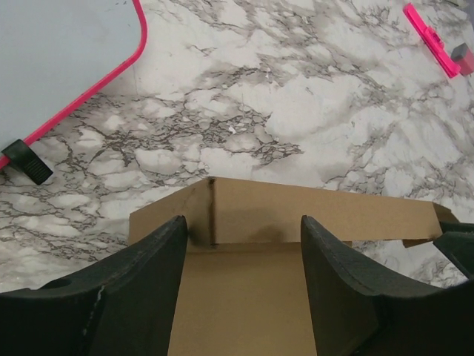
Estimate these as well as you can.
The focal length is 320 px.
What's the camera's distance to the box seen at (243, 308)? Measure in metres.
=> That's 0.283 metres.
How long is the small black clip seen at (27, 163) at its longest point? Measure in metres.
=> It's about 0.030 metres long.
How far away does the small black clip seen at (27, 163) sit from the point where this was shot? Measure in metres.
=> Estimated at 0.204 metres.
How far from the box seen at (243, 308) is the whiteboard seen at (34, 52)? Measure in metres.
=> Just about 0.244 metres.
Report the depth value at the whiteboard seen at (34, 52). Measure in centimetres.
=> Around 19.3 centimetres.
